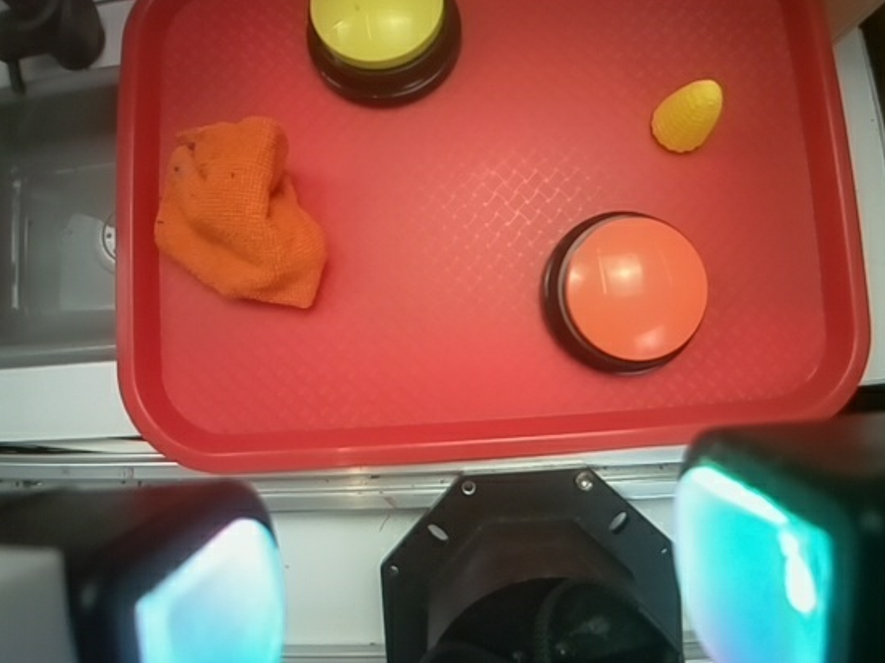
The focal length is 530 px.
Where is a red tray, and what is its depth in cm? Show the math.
Pixel: (477, 411)
Endpoints: (119, 212), (849, 170)
Apparent span = sqrt((849 - 119)^2 + (212 - 170)^2) = 731 px
Real span ≈ 42.0 cm
Distance = focal length * real span / apparent span = 530 * 42.0 / 731 = 30.5 cm
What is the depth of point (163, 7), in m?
0.30
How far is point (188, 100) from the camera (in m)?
0.31
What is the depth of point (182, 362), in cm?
29.7
